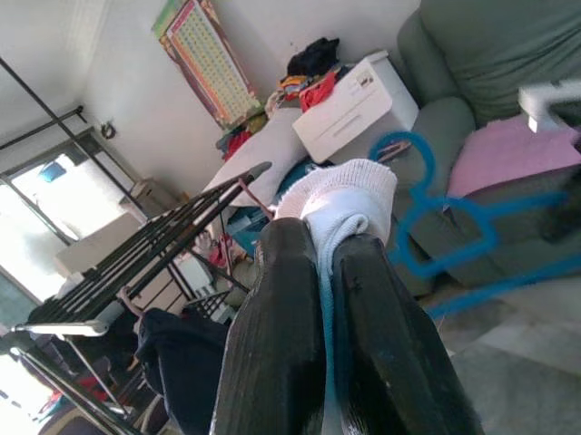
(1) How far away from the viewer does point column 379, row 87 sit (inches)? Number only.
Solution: 44.3
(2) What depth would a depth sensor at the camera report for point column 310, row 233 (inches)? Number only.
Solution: 3.5
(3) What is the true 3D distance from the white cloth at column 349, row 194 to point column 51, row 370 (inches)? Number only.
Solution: 50.5
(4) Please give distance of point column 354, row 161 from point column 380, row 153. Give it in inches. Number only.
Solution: 42.7
